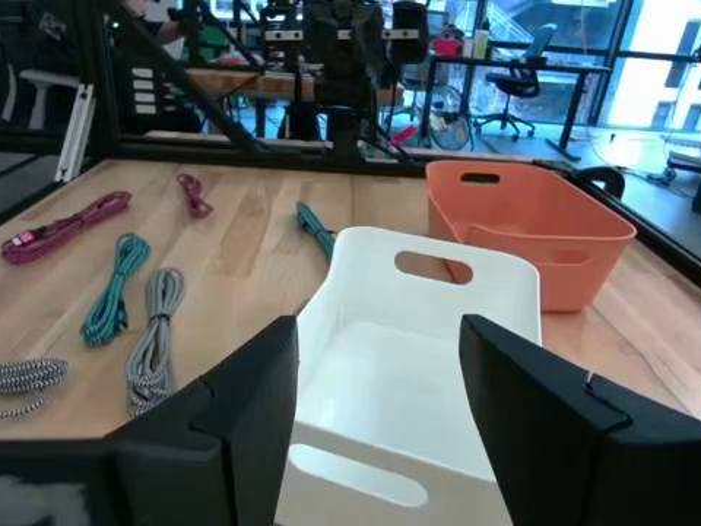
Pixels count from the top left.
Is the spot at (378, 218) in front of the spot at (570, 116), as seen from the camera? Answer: Yes.
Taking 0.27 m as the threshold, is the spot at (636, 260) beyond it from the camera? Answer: Yes.
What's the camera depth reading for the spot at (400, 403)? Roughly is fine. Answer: 0.30 m.
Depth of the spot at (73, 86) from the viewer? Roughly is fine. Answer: 0.69 m.
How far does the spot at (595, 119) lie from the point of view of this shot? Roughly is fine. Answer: 4.59 m.
